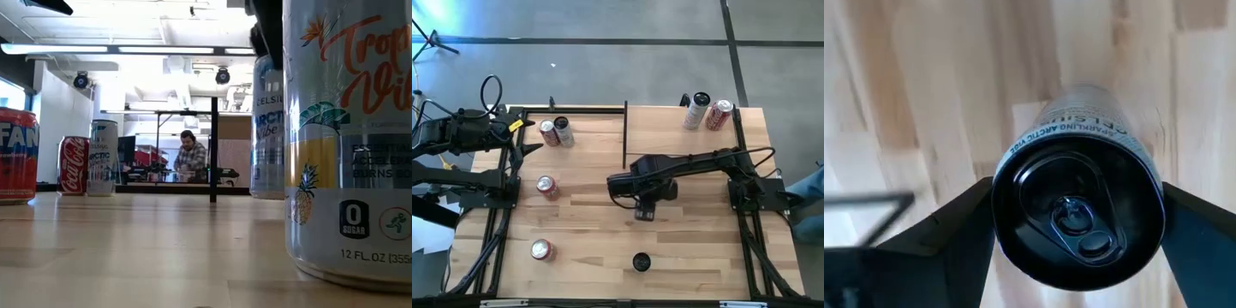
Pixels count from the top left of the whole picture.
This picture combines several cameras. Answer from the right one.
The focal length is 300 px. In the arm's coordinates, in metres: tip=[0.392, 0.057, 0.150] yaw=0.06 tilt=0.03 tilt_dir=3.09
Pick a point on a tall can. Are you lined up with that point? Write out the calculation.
Tall can: pixel (1078, 194)
Spot straight below the gripper: (1083, 191)
Gap right in the image ≈ -0.003 m
Gap up in the image ≈ 0.008 m
Image right, in the arm's axes = (cos(yaw), sin(yaw)) = (cos(0.06), sin(0.06)) = (0.998, 0.060)
Image up, in the arm's axes = (-sin(yaw), cos(yaw)) = (-0.060, 0.998)
Move = gap right × image right + gap up × image up = -0.003 × (0.998, 0.060) + 0.008 × (-0.060, 0.998) = (-0.003, 0.008) m
Target = tip + move = (0.392, 0.057) + (-0.003, 0.008) = (0.389, 0.065) m
Distance to move = √((-0.003)² + 0.008²) = 0.009 m
Lined up (within 0.02 m)? 0.009 < 0.02, so yes
